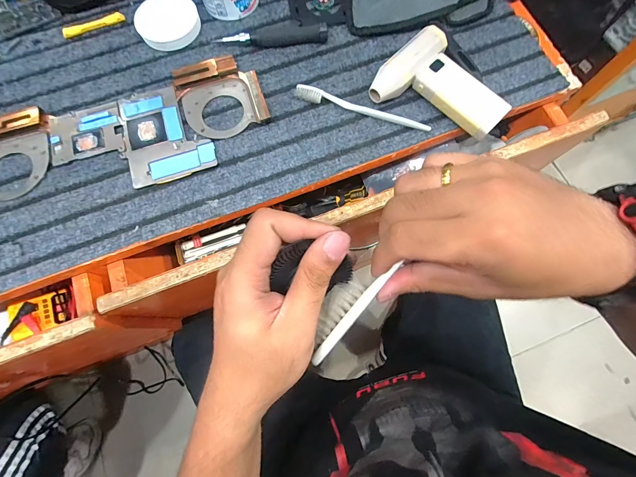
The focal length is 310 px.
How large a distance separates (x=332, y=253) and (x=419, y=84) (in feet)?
0.915

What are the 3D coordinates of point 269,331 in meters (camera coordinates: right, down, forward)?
(-0.027, 0.052, 0.172)

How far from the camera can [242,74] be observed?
0.381 metres

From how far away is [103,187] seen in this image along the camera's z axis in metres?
0.349

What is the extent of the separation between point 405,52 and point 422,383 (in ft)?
1.269

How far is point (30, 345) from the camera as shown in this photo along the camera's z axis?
30.3cm

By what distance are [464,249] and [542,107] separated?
368mm

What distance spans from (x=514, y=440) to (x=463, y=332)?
0.197 meters

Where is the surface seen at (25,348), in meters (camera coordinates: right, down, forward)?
(-0.288, 0.108, 0.303)

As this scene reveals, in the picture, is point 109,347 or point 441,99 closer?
point 441,99

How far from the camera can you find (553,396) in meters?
0.960

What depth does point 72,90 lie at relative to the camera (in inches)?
15.18

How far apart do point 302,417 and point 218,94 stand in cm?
46.8

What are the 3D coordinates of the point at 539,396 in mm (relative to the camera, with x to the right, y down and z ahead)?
(709, 506, 987)

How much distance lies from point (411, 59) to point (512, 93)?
134mm

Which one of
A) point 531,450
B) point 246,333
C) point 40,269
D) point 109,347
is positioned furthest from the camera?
point 109,347

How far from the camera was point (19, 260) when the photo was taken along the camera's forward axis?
325 millimetres

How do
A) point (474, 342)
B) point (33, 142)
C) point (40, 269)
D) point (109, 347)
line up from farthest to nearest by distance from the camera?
point (109, 347), point (474, 342), point (33, 142), point (40, 269)

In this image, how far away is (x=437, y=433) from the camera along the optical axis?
0.293 m

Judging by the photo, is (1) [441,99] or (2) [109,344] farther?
(2) [109,344]

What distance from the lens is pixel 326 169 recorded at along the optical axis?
350 millimetres

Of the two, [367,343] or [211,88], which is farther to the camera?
[367,343]

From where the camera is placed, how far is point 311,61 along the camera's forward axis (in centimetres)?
39.0
